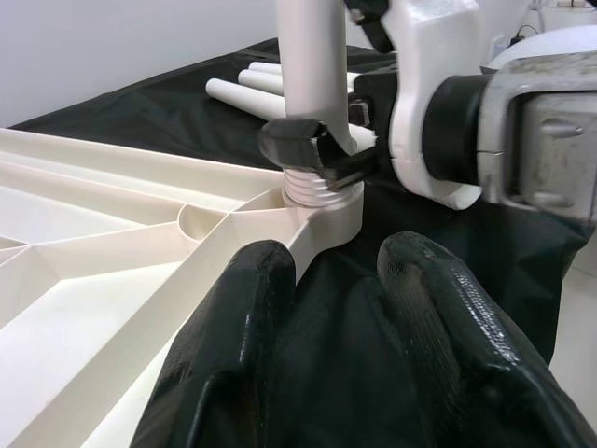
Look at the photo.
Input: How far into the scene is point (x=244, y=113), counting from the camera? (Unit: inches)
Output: 16.3 in.
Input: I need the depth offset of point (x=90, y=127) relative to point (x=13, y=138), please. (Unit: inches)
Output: 2.9 in.
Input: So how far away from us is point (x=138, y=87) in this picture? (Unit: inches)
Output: 21.6 in.
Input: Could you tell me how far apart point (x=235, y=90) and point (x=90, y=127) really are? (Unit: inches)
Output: 7.4 in.
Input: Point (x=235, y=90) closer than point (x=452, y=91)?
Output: No.
